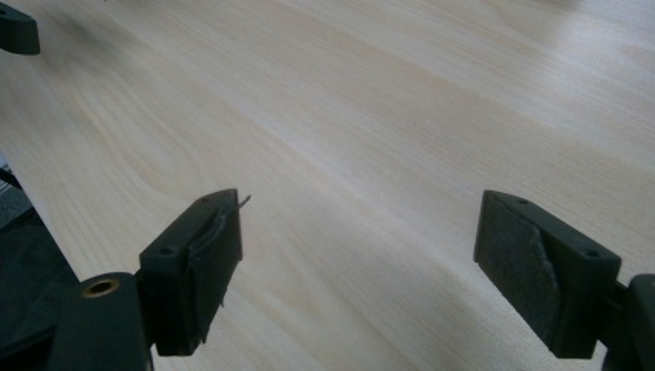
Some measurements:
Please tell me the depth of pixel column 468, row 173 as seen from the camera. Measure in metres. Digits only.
0.145

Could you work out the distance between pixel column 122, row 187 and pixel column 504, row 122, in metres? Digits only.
0.190

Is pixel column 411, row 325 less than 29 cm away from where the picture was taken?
yep

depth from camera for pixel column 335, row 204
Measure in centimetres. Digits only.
14.8

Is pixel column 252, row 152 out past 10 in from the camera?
nope

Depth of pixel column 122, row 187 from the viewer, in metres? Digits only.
0.172

